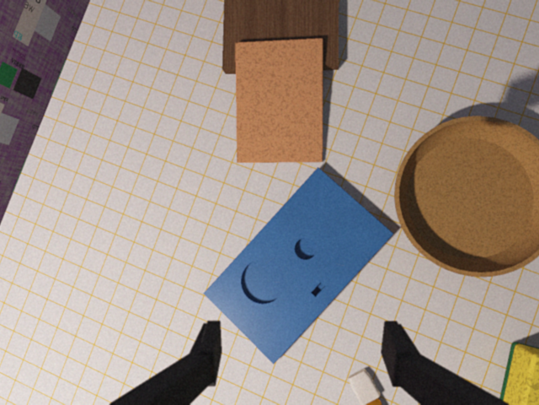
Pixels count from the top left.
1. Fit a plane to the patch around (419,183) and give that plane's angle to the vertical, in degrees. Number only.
90
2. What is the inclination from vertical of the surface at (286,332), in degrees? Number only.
90
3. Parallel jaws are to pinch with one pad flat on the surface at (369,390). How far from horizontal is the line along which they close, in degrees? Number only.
89
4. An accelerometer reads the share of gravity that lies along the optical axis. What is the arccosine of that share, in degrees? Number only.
10
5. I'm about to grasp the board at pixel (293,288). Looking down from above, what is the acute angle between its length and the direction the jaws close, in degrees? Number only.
48
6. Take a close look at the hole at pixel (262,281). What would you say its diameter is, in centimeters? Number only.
4
